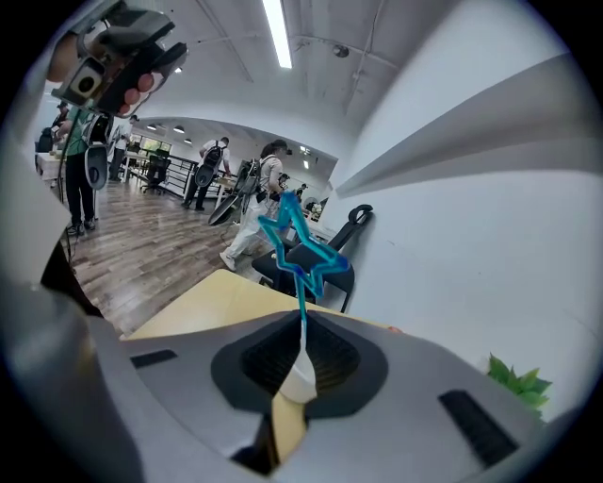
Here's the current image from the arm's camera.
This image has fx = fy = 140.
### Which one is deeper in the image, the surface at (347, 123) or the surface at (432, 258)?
The surface at (347, 123)

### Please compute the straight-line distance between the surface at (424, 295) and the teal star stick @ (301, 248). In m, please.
About 0.6 meters

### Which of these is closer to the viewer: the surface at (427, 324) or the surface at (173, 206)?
The surface at (427, 324)

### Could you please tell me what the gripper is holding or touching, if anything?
The gripper is holding the white handle of a teal star-shaped wand.

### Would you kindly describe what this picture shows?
A fisheye view from a gripper shows a teal star-shaped object in front of a light wooden table, with several people wearing or carrying equipment in a white-walled room with a wood-look floor.

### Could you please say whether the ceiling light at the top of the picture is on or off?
It is on.

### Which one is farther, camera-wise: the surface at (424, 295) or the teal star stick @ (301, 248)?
The teal star stick @ (301, 248)

